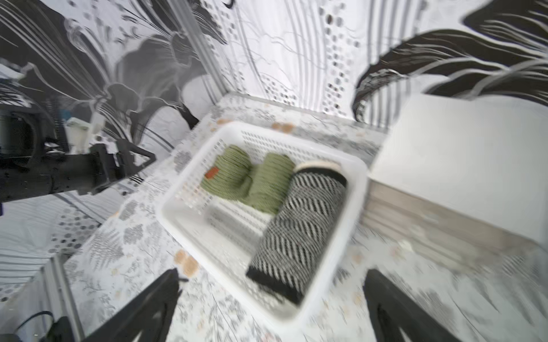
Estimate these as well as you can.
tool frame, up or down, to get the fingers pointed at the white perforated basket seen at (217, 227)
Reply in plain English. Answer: In the tool frame, pointing straight at the white perforated basket seen at (217, 227) requires the gripper to move down.
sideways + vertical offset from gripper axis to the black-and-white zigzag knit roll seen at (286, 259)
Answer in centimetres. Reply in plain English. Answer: Aligning the claw with the black-and-white zigzag knit roll seen at (286, 259) in the gripper's own frame takes 1.9 centimetres right and 13.3 centimetres down.
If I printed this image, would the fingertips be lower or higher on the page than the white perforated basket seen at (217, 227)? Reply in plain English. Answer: The fingertips are lower in the image.
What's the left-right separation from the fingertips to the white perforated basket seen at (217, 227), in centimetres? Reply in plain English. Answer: For the fingers to line up with the white perforated basket seen at (217, 227), the hand should shift 13.1 centimetres left.
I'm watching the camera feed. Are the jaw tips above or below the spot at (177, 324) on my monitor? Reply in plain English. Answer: The jaw tips appear above the spot at (177, 324) in the image.
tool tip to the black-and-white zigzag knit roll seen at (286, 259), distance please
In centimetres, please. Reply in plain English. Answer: Distance from the claw tips to the black-and-white zigzag knit roll seen at (286, 259) is estimated at 18.3 centimetres.
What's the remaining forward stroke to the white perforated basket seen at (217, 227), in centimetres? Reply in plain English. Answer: Along the gripper's pointing direction, the white perforated basket seen at (217, 227) lies ahead of the fingertips by 29.0 centimetres.
